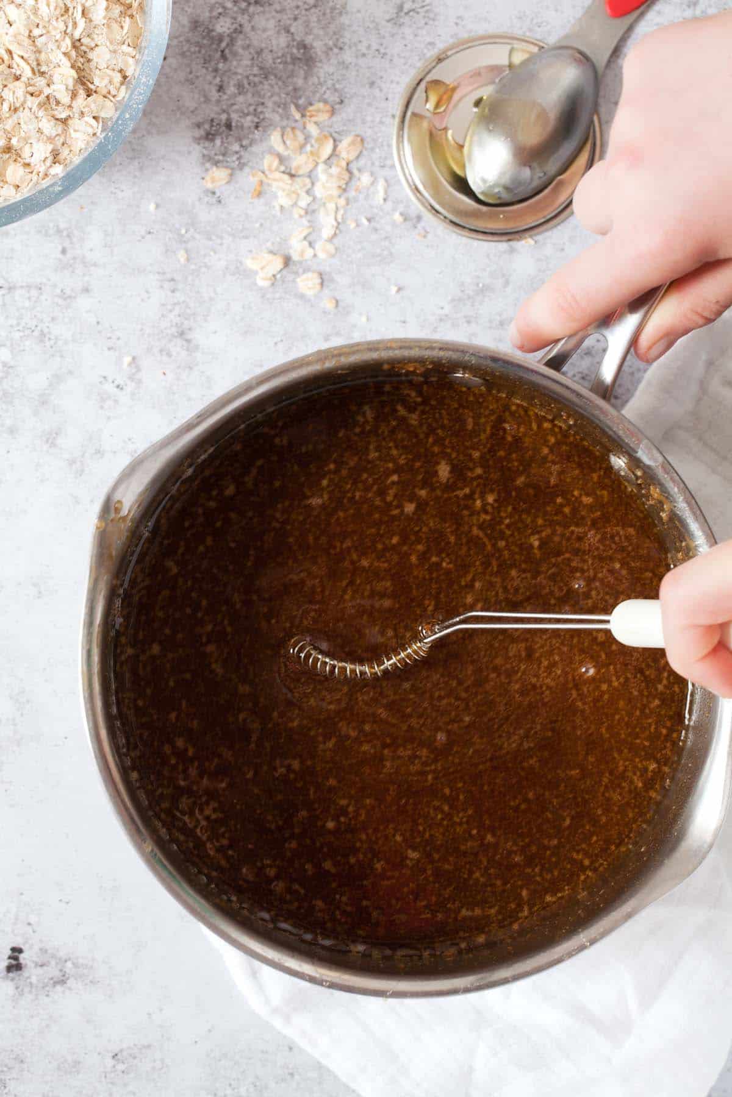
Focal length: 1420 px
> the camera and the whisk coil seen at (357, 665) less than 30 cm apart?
No
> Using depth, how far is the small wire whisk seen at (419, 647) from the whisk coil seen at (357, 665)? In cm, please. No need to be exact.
2
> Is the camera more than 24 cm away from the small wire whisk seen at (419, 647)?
Yes
